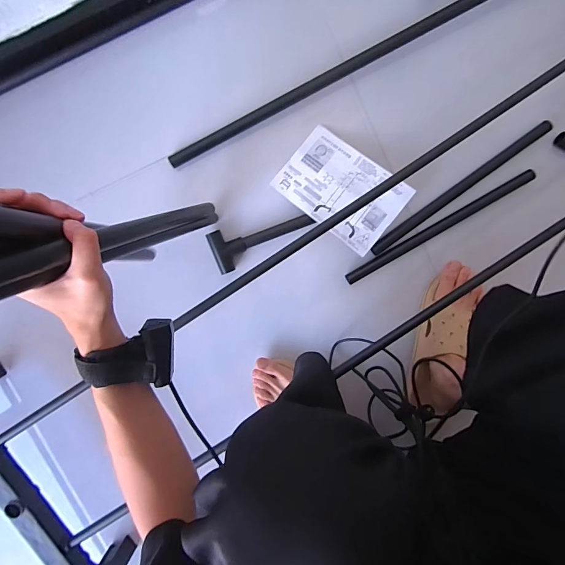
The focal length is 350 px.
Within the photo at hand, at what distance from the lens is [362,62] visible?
59.7 cm

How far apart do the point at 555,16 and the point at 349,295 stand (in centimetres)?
61.2

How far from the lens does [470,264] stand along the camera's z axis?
772 millimetres

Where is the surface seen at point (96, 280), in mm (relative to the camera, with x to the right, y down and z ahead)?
(-158, -2, 299)

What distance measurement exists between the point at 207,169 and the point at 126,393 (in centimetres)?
40.5

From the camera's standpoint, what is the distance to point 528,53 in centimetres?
63.4

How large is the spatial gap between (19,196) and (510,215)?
80.7 cm

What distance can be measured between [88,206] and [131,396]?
1.305 feet

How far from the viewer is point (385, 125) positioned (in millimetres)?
625

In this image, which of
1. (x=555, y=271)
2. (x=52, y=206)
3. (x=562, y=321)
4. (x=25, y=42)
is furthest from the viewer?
(x=555, y=271)

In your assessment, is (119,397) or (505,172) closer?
(119,397)

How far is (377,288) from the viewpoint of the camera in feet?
2.106

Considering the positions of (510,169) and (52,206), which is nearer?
(52,206)

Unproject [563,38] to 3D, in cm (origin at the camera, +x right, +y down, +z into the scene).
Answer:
(51.0, -44.2, 63.7)

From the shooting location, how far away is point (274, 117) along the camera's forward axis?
62.3cm

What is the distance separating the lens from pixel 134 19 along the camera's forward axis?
2.024 ft

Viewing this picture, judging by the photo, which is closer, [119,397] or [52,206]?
[52,206]

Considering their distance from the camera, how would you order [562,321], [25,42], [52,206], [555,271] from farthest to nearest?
[555,271], [25,42], [562,321], [52,206]

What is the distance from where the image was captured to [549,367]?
342 millimetres

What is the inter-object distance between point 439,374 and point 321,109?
499mm

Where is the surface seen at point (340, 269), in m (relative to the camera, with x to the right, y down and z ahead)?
(0.107, -0.024, 0.645)

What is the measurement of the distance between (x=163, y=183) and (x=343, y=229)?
1.069ft

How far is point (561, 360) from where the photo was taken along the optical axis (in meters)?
0.334
